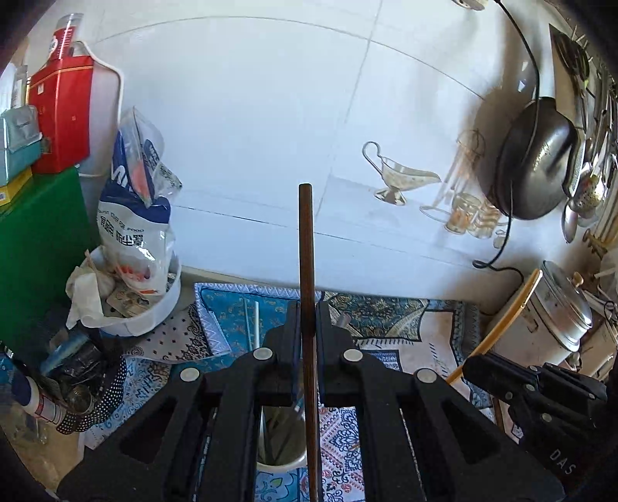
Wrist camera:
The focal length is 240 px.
Between point (195, 269) and point (312, 131), the one that lies farther from the camera is point (195, 269).
From where the picture was taken, point (443, 309) is about 47 cm away.
Depth-wise, point (323, 201) exceeds point (290, 345) by 25 cm.
